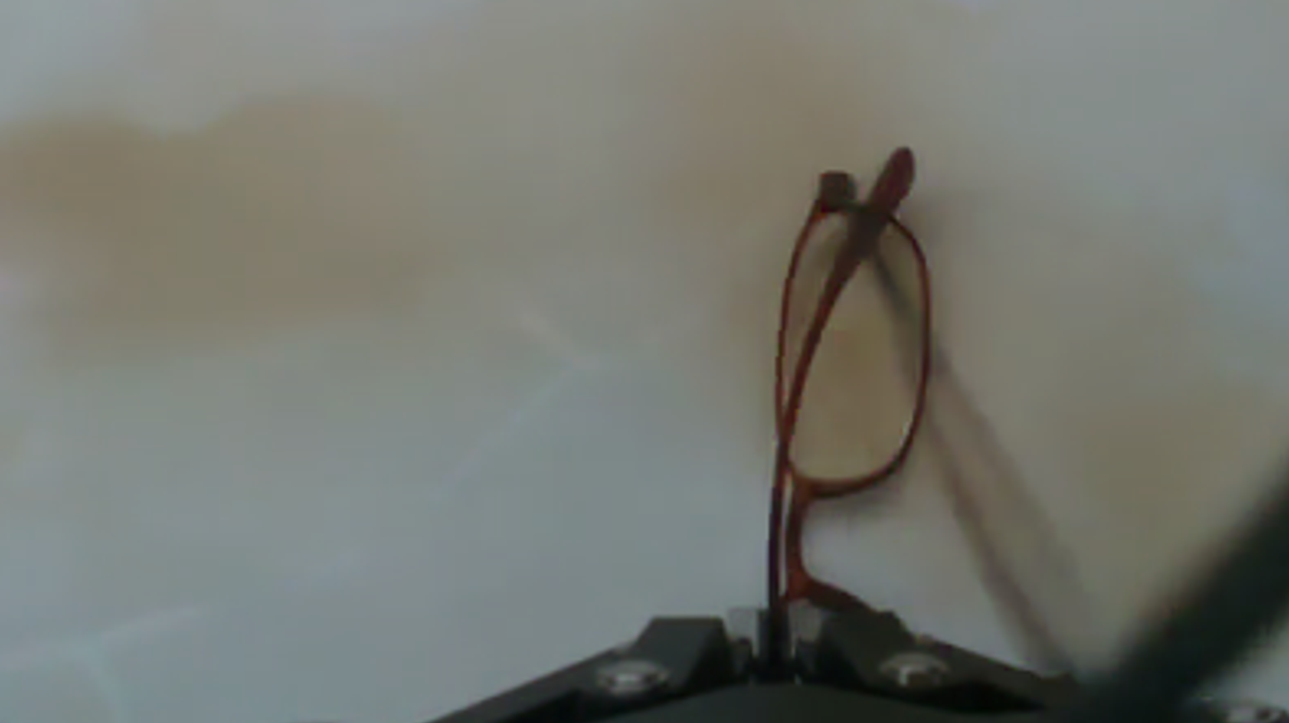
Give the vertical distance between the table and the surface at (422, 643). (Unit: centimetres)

0.0

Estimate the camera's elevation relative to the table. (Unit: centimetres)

28.1

